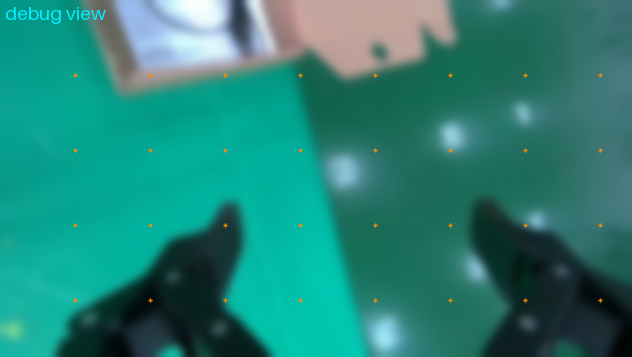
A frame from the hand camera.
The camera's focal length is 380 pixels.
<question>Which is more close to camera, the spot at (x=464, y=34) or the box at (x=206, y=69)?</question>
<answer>The box at (x=206, y=69)</answer>
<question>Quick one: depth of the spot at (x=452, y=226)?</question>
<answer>20.0 inches</answer>
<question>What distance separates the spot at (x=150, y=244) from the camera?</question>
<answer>13.7 inches</answer>
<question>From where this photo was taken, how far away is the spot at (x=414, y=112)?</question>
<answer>18.5 inches</answer>
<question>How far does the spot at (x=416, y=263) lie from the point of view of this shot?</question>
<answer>19.5 inches</answer>
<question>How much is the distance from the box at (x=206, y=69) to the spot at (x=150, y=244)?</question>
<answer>6.6 inches</answer>
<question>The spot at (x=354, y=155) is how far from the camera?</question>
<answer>18.1 inches</answer>
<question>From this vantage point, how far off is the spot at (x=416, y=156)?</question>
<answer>18.9 inches</answer>
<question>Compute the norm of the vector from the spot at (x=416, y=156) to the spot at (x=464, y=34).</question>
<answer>7.0 inches</answer>
